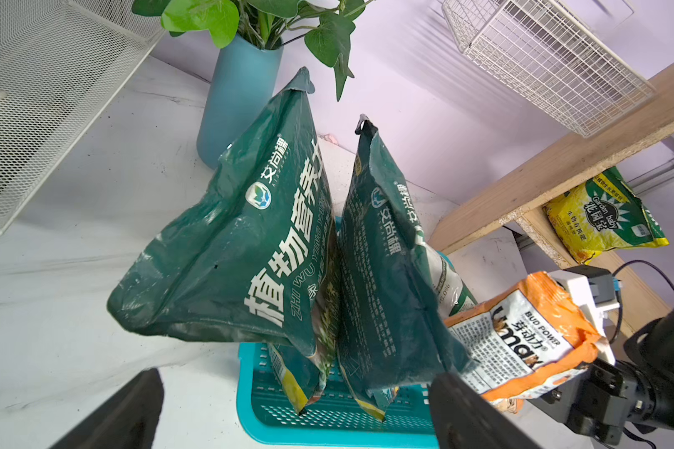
1. wrist camera vertical offset from the gripper axis to the blue pot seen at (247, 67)
up: 9.9 cm
2. Horizontally speaking, is the blue pot right of the tool tip?
nope
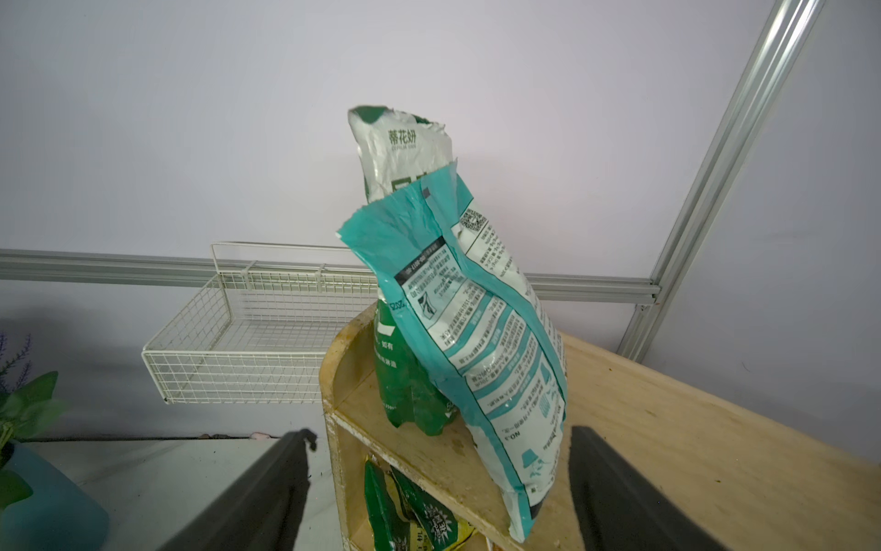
3. Horizontally speaking, is the bag seen at (484, 341) right of the tool tip?
yep
